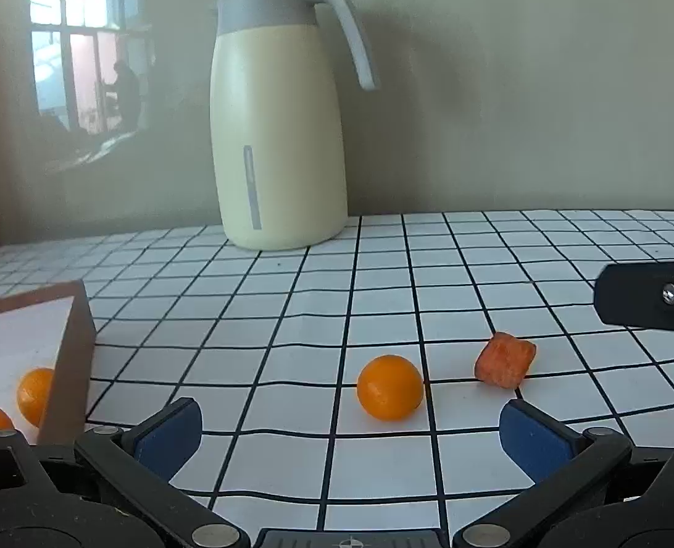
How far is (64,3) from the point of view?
489mm

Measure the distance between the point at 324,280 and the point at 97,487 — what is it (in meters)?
0.303

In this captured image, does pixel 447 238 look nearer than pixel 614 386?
No

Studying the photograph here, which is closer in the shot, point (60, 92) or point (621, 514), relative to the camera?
point (621, 514)

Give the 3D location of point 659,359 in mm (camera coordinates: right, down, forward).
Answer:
(195, 50, 226)

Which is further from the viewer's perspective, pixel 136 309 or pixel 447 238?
pixel 447 238

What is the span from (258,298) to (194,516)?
29.1 cm

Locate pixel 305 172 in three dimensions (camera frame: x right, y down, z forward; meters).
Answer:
(-0.029, -0.095, 0.425)

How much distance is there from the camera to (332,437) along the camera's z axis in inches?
8.12

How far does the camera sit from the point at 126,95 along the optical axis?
1.762 ft

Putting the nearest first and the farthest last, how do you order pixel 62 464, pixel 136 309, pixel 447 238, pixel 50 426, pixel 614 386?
1. pixel 62 464
2. pixel 50 426
3. pixel 614 386
4. pixel 136 309
5. pixel 447 238

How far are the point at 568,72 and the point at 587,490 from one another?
0.552 meters

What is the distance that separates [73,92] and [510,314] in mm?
615

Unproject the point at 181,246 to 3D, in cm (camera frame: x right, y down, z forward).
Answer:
(-17.0, -3.1, 48.7)

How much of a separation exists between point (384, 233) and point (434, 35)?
246 millimetres

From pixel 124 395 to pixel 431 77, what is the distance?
458 millimetres

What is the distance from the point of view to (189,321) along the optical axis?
0.326 m

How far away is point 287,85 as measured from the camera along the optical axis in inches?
15.56

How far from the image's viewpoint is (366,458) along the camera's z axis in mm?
191

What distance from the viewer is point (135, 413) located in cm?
23.1

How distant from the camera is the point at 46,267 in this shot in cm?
47.5

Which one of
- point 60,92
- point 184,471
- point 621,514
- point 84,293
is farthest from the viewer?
point 60,92

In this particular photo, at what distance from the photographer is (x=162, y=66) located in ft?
1.706
